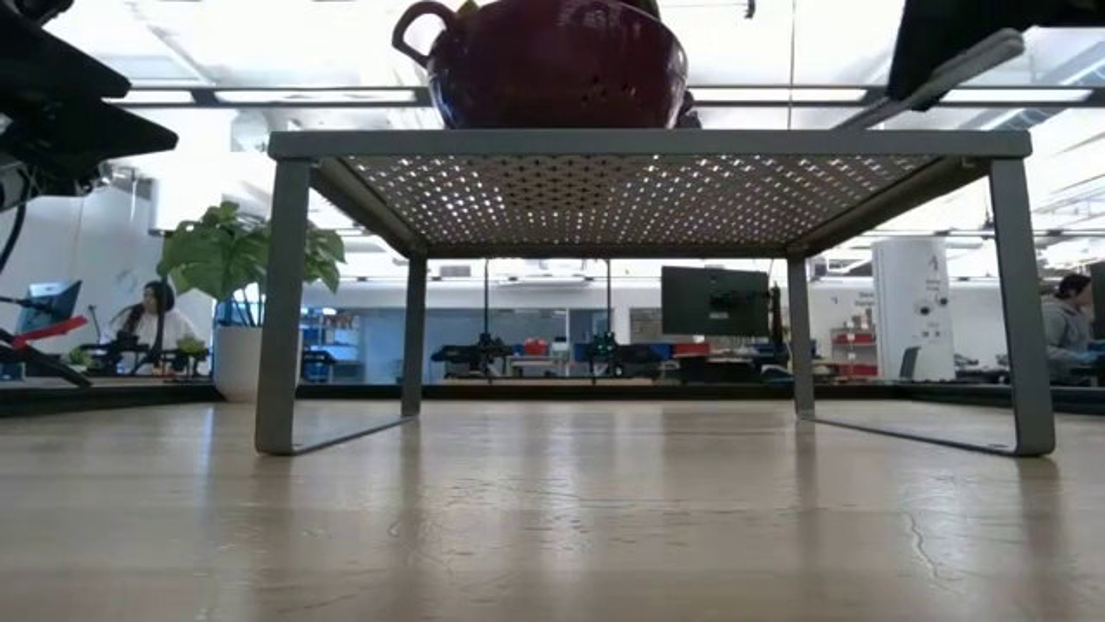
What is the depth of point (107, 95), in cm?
30.7
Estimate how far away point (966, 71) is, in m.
0.259
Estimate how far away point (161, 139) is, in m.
0.366
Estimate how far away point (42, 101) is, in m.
0.358
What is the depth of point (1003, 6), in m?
0.250
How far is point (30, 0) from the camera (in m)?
0.347
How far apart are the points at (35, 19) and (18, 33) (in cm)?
9.3
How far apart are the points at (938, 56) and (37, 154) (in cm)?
52.6
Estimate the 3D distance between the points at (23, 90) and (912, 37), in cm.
44.2
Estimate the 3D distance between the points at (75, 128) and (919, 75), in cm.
48.5
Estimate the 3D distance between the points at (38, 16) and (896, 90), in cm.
50.3
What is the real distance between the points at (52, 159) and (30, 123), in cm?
2.5
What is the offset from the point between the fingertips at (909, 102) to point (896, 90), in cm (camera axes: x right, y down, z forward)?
-0.8, -0.5, -0.3
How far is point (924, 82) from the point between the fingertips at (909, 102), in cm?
1.3
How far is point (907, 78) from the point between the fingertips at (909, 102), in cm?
1.3
